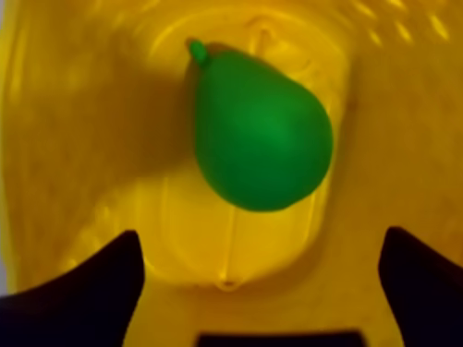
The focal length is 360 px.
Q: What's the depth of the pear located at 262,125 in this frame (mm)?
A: It's about 138 millimetres away.
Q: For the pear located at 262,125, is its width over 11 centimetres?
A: Nope
